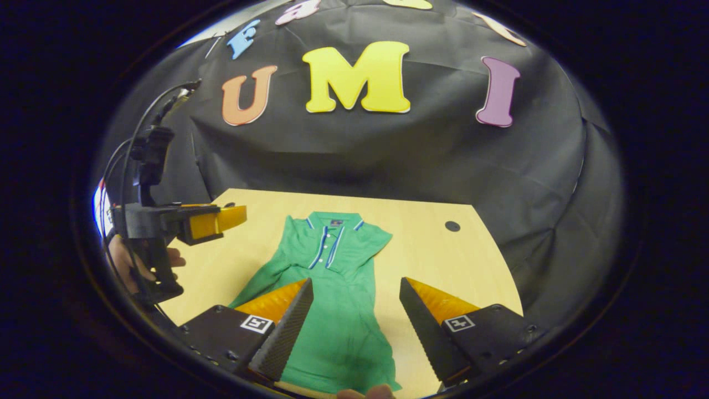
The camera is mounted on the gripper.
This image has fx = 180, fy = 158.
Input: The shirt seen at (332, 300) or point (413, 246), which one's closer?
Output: shirt seen at (332, 300)
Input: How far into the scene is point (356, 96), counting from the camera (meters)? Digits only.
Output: 0.455
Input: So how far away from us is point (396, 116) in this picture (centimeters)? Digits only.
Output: 47.3
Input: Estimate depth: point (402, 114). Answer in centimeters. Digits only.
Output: 46.5
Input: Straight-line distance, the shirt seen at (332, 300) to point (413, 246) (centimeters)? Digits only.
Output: 25.8
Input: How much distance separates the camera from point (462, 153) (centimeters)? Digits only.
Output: 49.6
